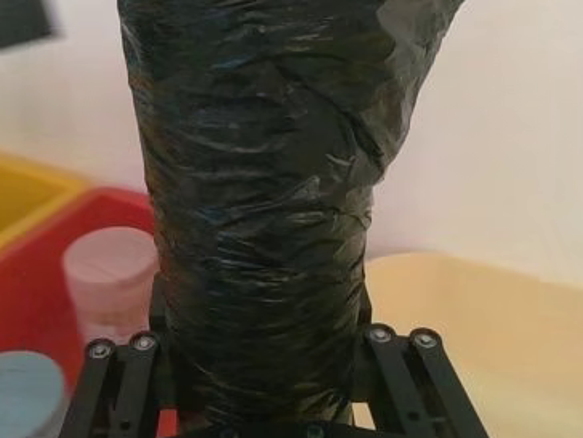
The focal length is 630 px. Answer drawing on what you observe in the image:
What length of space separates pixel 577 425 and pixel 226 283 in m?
0.294

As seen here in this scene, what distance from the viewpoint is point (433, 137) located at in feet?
1.058

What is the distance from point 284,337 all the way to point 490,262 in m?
0.245

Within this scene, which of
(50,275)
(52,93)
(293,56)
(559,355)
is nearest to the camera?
(293,56)

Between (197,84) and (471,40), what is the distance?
0.757 ft

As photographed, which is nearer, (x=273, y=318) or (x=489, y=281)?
(x=273, y=318)

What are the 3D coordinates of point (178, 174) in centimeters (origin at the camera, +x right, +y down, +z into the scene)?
(-1.9, -0.7, 10.3)

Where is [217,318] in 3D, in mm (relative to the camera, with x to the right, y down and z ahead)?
(-14, 19, 122)

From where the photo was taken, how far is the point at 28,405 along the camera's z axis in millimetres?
244

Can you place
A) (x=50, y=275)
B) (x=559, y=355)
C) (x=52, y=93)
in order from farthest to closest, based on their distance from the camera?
(x=52, y=93)
(x=50, y=275)
(x=559, y=355)

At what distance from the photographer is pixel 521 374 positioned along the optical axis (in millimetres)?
355

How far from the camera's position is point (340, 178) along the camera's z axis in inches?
4.12

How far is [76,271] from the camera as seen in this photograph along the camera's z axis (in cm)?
31.7

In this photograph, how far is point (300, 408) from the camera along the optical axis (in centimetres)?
13.8

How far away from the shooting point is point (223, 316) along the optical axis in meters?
0.121

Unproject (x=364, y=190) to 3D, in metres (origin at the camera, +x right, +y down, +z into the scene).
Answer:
(0.013, -0.005, 0.112)

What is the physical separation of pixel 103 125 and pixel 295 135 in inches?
13.47

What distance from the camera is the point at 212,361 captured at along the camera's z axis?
0.131 m

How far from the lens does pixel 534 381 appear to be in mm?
353

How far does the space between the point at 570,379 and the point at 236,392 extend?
263 mm

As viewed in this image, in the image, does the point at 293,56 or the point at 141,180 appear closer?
the point at 293,56

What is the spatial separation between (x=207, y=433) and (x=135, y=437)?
0.057 feet
